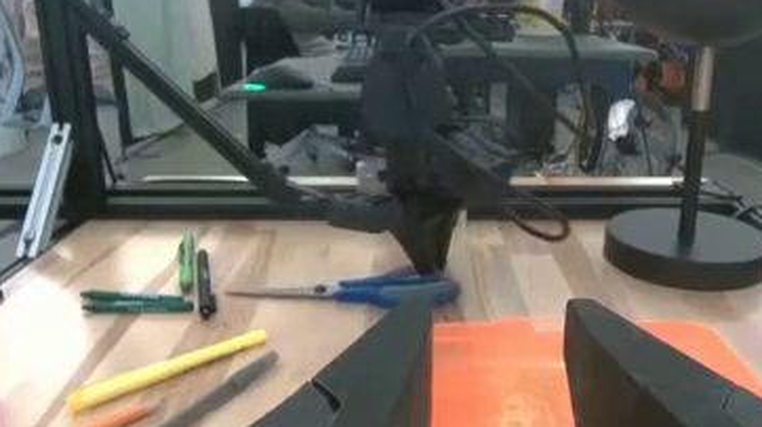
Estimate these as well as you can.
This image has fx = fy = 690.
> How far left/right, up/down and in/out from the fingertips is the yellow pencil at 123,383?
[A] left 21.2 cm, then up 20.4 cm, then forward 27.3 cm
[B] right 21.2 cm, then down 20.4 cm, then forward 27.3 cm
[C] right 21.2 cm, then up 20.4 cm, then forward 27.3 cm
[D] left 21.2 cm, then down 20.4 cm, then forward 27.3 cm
D
